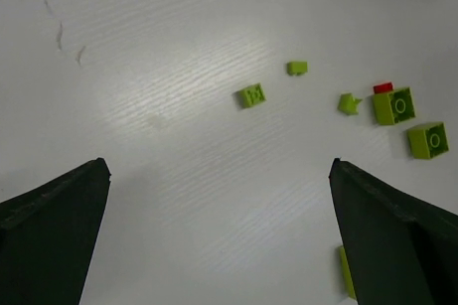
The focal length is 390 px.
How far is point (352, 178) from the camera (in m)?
0.12
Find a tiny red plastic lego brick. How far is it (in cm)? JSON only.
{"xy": [386, 86], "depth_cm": 38.5}
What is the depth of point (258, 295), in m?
0.32
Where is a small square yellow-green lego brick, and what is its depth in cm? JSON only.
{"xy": [252, 95], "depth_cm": 31.6}
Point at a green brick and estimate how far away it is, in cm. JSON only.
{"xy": [428, 140], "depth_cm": 39.1}
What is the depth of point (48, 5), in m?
0.26
